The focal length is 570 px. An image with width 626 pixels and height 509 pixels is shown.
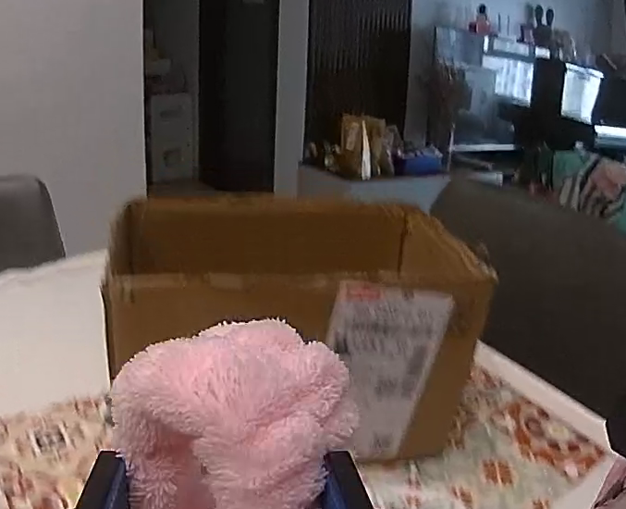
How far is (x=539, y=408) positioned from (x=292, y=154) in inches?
98.27

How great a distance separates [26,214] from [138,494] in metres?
0.636

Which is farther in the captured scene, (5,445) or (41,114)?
(41,114)

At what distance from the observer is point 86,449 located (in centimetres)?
36.4

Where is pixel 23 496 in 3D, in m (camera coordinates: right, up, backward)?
(-0.187, -0.157, -0.312)

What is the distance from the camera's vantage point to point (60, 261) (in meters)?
0.660

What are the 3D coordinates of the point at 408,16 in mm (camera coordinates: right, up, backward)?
(541, 1276, -2845)

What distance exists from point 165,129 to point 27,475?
347.6 centimetres

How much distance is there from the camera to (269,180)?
10.264 feet

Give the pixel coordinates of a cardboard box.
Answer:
[299, 316]

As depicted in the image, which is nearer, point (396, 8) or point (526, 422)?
point (526, 422)

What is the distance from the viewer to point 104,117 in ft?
4.624

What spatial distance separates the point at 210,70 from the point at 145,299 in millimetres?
3439

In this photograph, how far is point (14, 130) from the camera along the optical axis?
1271 millimetres

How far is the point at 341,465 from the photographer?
10.9cm

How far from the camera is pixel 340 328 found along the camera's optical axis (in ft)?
1.078

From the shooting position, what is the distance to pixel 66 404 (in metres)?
0.408

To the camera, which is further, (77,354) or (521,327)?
(521,327)
